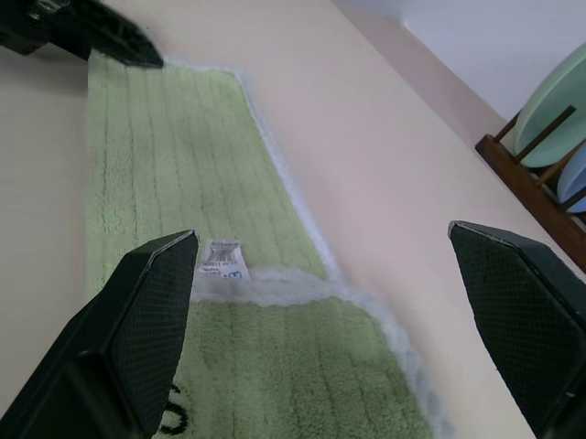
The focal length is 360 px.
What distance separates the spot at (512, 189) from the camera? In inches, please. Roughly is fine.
It's roughly 15 inches from the lens.
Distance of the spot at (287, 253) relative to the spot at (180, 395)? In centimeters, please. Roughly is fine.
9 centimeters
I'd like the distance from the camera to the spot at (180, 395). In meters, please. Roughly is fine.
I'd say 0.13 meters.
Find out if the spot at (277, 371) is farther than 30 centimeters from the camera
Nope.
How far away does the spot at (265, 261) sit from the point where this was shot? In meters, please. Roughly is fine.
0.18 meters, roughly.
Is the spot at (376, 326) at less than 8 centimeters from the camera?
Nope.
